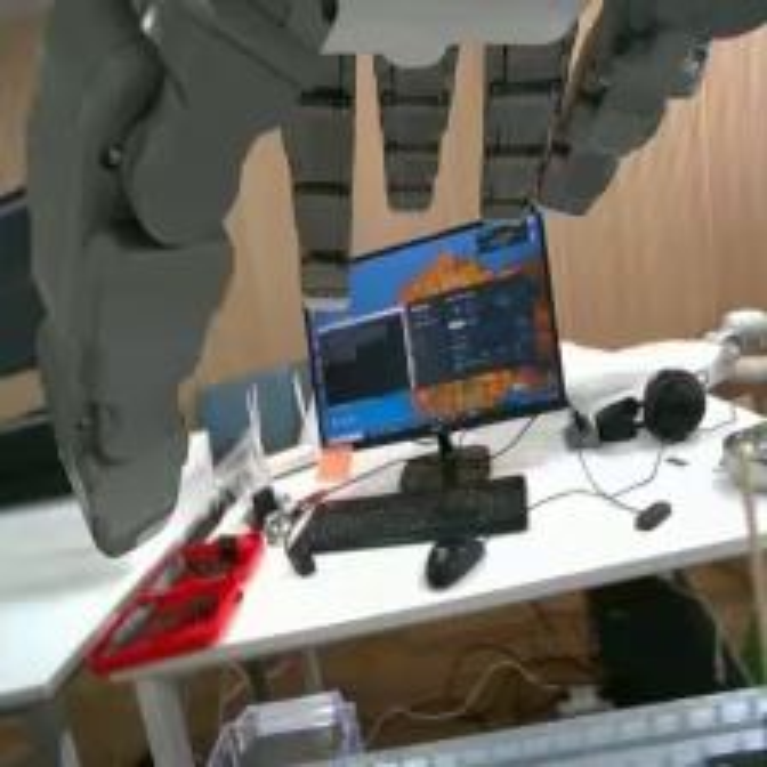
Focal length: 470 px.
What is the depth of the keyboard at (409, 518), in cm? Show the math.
Actual span ≈ 42.6 cm
Opposite edges: (304, 533), (525, 502)
Span in pixels = sqrt((525 - 304)^2 + (533 - 502)^2) = 223 px
Depth = focal length * actual span / span in pixels = 470 * 42.6 / 223 = 89.8 cm
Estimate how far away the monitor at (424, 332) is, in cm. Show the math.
Actual span ≈ 54.0 cm
Opposite edges: (311, 351), (554, 312)
Span in pixels = sqrt((554 - 311)^2 + (351 - 312)^2) = 246 px
Depth = focal length * actual span / span in pixels = 470 * 54.0 / 246 = 103.2 cm
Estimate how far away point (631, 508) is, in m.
0.76
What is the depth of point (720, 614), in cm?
162.8
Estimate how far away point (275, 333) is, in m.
2.80
